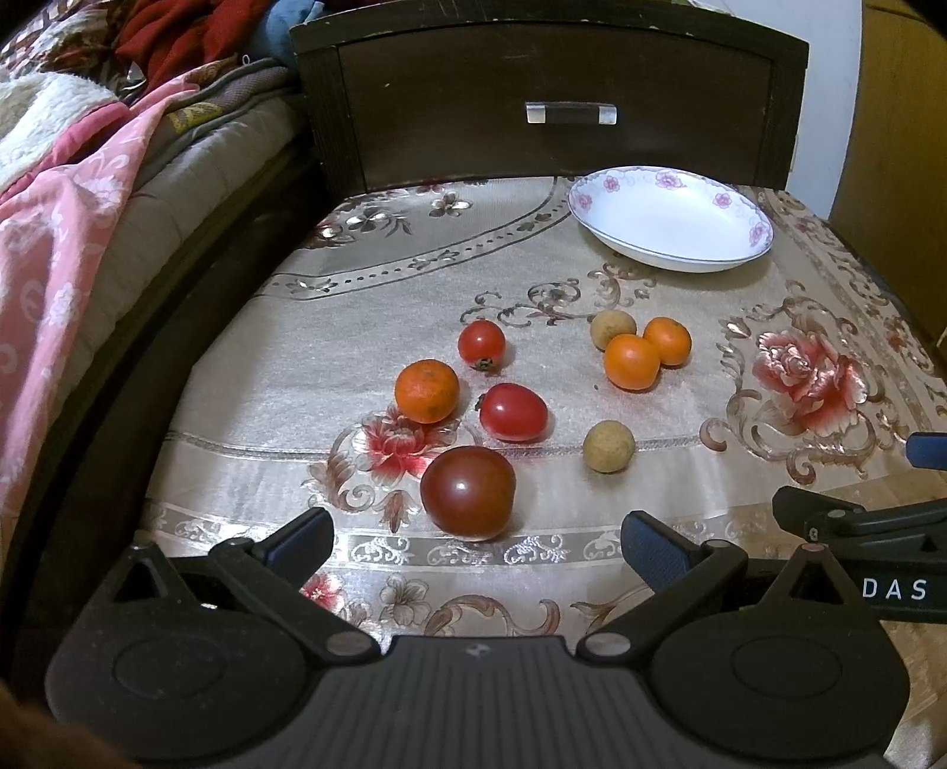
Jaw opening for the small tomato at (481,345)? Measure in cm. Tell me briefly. 2.8 centimetres wide.
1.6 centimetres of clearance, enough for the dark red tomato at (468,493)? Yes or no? No
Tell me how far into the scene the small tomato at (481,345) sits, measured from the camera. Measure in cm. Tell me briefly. Close to 24.6 centimetres.
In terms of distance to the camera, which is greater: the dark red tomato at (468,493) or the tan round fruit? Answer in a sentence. My answer is the tan round fruit.
